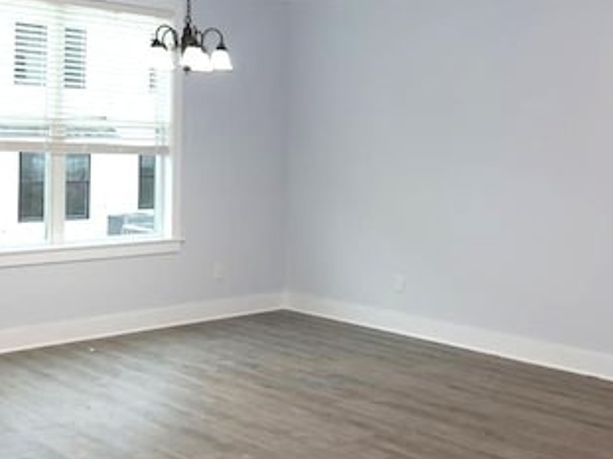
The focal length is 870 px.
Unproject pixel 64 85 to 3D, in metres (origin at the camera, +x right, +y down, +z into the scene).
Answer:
(-1.66, -0.99, 5.98)

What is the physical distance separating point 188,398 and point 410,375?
1381mm

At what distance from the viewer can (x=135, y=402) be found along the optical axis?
15.5 feet

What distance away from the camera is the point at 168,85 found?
655 centimetres

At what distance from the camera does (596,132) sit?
17.4 ft

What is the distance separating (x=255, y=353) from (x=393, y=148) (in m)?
1.86

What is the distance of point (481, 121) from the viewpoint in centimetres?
589

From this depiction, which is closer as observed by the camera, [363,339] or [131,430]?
[131,430]

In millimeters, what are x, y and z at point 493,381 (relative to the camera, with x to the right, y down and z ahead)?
(1120, 901, 5232)

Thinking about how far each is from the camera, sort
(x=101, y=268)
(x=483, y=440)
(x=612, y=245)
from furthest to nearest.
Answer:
(x=101, y=268), (x=612, y=245), (x=483, y=440)

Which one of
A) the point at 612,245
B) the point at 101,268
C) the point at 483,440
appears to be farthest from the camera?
the point at 101,268

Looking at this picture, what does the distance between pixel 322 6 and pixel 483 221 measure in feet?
7.56

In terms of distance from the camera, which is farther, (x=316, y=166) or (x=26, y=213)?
(x=316, y=166)

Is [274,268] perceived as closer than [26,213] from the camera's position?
No

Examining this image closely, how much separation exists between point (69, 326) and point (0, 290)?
57 cm

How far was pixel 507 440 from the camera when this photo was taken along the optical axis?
13.8ft

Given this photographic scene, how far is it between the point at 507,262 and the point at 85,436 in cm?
297

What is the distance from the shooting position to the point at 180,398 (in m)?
4.81

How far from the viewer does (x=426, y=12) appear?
20.3 feet

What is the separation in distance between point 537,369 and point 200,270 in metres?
2.69

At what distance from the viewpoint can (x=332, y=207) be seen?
275 inches

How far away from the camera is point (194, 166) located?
22.0ft

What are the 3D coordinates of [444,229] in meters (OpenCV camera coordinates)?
(0.99, 0.00, 6.19)
